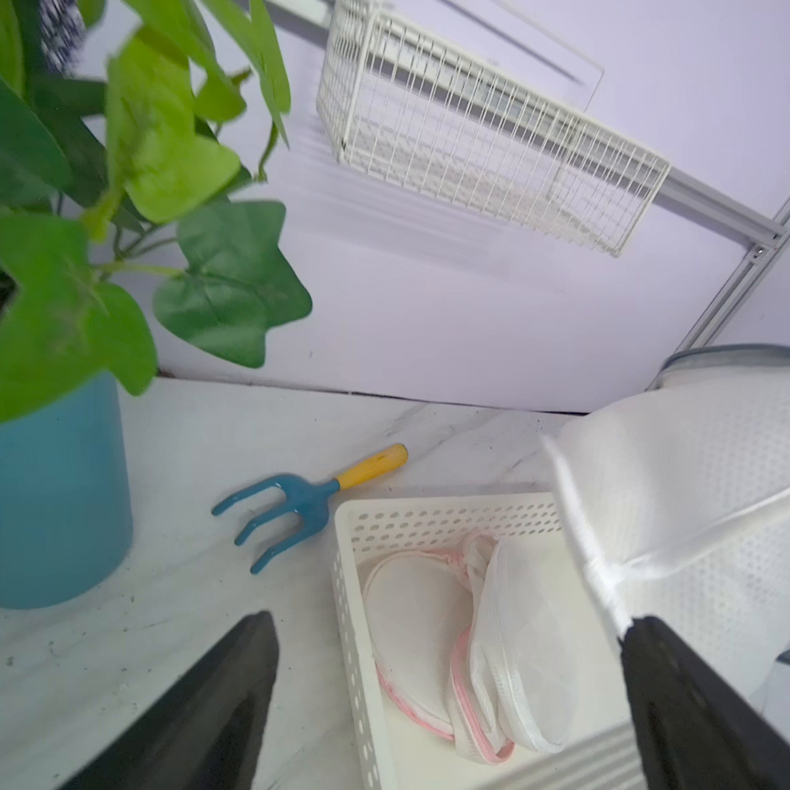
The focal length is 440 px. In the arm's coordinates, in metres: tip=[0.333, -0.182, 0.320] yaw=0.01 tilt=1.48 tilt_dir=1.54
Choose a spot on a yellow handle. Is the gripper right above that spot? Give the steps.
Yellow handle: at (373, 467)
Spot straight below the gripper: below the picture
Error right in the picture ≈ 0.005 m
Error up in the picture ≈ 0.329 m
Picture right, in the arm's axes = (cos(yaw), sin(yaw)) = (cos(0.01), sin(0.01)) = (1.000, 0.010)
Picture up, in the arm's axes = (-sin(yaw), cos(yaw)) = (-0.010, 1.000)
Move = error right × picture right + error up × picture up = 0.005 × (1.000, 0.010) + 0.329 × (-0.010, 1.000) = (0.002, 0.329) m
Goal = tip + move = (0.333, -0.182) + (0.002, 0.329) = (0.335, 0.147) m
Length of the move = √(0.002² + 0.329²) = 0.329 m
Lined up (within 0.02 m)? 0.329 ≥ 0.02, so no
